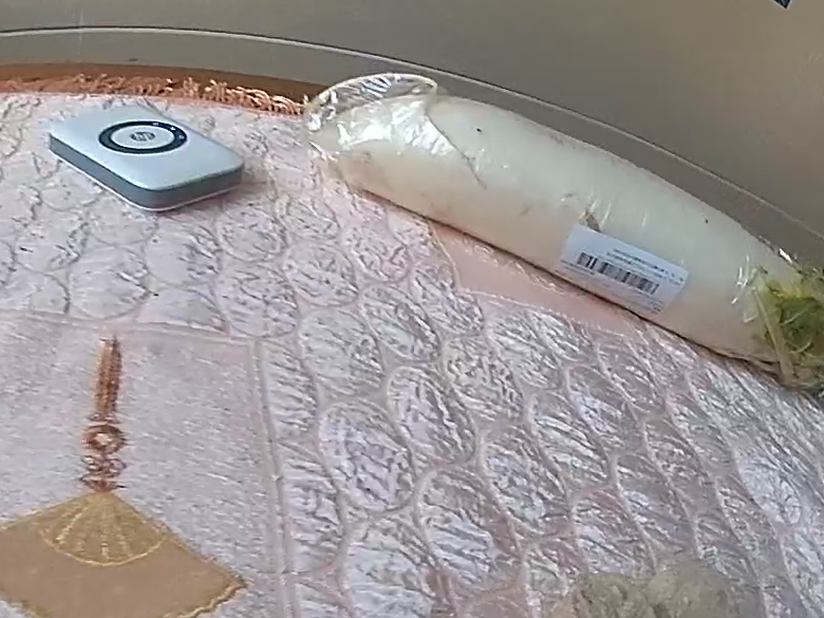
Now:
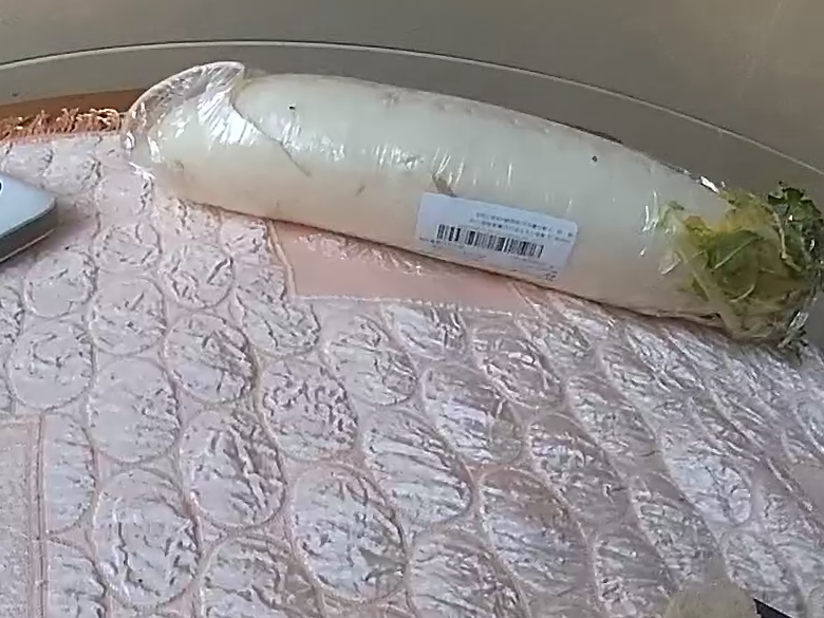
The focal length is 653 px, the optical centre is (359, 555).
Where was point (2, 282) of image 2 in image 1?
[193, 221]
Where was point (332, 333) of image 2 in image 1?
[494, 324]
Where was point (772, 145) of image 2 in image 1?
[806, 221]
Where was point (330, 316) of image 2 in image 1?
[490, 310]
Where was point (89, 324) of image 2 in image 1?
[287, 274]
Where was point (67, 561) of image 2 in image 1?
[299, 463]
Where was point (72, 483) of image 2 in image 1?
[295, 401]
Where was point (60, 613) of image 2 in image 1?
[299, 505]
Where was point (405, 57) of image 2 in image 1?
[499, 94]
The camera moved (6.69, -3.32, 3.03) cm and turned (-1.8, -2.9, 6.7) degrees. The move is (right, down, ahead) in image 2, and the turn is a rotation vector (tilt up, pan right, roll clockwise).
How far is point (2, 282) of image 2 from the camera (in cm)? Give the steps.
Same point in image 1: (193, 221)
Lens distortion: too large to triangulate
Depth ≈ 21.5 cm
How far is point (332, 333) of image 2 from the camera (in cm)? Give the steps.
Same point in image 1: (494, 324)
Lens distortion: too large to triangulate
Depth ≈ 22.4 cm
